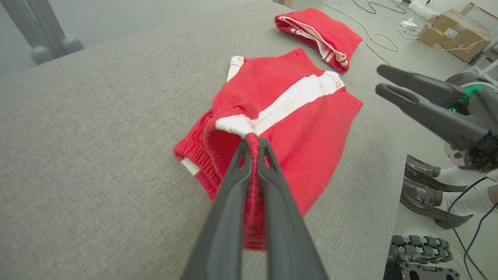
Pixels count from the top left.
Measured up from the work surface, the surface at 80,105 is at 0.0 in.
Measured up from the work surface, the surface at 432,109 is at 4.2 in.
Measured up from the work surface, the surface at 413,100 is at 4.1 in.
